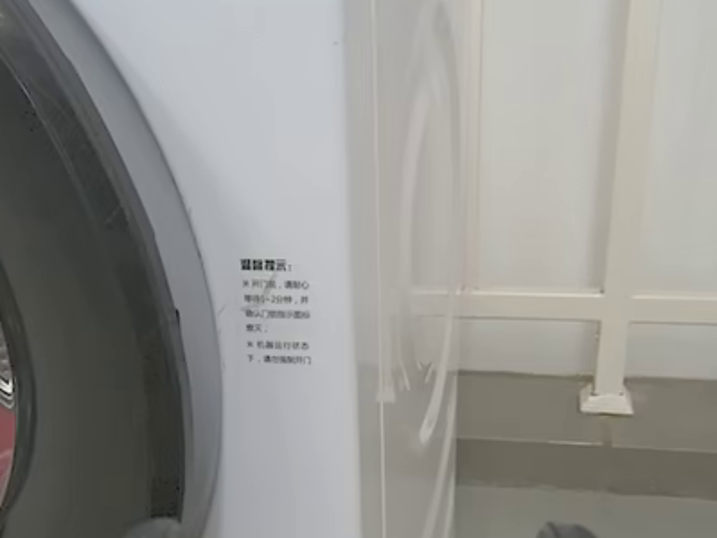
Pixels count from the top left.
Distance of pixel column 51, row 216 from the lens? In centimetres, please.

32.4 centimeters.

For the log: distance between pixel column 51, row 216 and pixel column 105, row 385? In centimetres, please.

6.8 centimeters.

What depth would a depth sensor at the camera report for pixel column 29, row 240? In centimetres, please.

33.4 centimeters.

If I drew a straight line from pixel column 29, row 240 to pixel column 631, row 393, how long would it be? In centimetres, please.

100.2 centimeters.

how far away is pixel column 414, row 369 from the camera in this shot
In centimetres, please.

50.7 centimeters.

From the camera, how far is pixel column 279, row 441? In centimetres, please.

37.6 centimeters.

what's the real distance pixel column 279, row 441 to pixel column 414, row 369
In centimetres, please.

14.8 centimeters.

